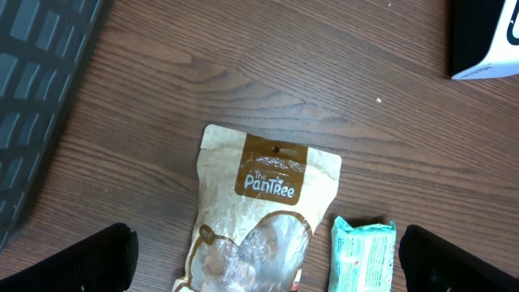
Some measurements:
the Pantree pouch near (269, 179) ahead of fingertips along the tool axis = 15.7 centimetres
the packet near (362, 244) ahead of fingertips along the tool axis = 14.2 centimetres
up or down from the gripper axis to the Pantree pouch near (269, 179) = Down
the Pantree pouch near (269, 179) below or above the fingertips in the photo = Above
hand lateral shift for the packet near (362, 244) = Right by 11.3 centimetres
